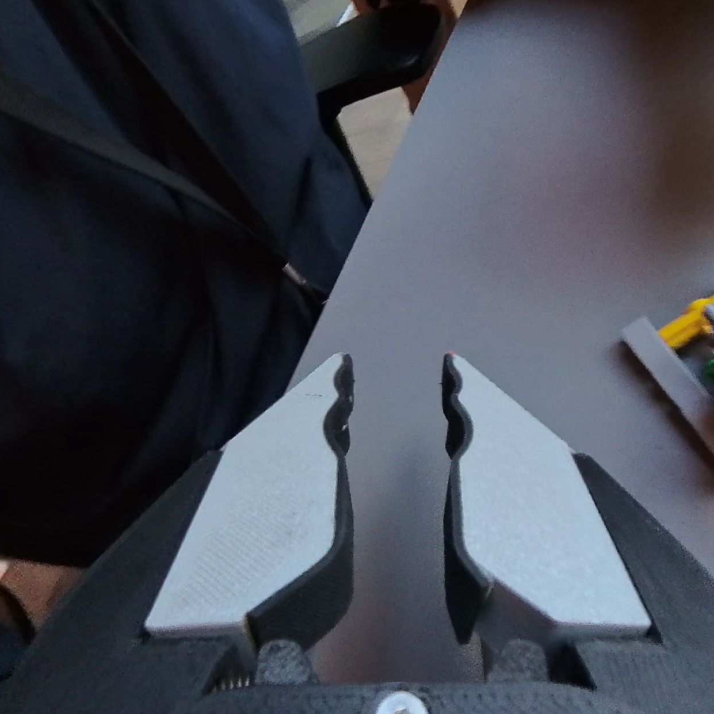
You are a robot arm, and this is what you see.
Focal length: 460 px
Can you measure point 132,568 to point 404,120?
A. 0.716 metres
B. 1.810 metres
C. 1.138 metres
B. 1.810 metres
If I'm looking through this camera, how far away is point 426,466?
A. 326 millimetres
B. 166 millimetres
B. 166 millimetres
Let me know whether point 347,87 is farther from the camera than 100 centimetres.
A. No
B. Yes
A. No
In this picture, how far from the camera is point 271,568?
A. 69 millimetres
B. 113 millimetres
A. 69 millimetres
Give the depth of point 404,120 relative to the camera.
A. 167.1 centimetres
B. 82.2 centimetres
A. 167.1 centimetres
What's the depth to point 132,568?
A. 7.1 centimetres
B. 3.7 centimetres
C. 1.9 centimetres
A. 7.1 centimetres
